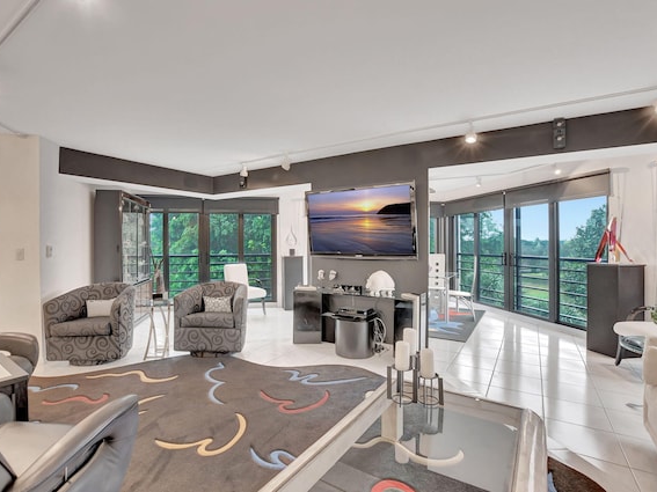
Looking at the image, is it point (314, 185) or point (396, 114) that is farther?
point (314, 185)

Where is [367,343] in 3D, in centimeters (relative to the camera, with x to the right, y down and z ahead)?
(46, 115, 403)

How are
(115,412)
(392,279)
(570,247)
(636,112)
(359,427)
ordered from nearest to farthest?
(115,412) < (359,427) < (636,112) < (392,279) < (570,247)

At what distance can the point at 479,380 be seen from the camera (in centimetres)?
343

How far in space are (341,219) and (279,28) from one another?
2734 millimetres

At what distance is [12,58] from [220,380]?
9.61 ft

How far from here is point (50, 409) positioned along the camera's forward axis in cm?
264

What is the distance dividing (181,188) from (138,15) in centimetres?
393

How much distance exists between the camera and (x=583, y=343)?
4.64 meters

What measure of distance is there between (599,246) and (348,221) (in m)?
3.30

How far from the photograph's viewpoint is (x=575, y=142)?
3.31 m

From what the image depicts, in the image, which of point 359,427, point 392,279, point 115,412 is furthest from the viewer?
point 392,279

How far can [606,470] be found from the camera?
209 centimetres

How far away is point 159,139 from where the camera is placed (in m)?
3.80

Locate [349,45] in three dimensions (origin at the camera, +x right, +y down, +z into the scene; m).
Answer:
(0.12, -1.22, 2.07)

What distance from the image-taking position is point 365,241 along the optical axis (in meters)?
4.31

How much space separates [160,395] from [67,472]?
1.87m

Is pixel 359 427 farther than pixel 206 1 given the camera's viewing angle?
Yes

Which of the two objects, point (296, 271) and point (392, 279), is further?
point (296, 271)

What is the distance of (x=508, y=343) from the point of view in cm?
468

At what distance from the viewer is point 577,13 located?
1.82m

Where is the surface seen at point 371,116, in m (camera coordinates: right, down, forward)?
(0.40, -1.23, 3.23)

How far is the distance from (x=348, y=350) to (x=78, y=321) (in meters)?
3.05
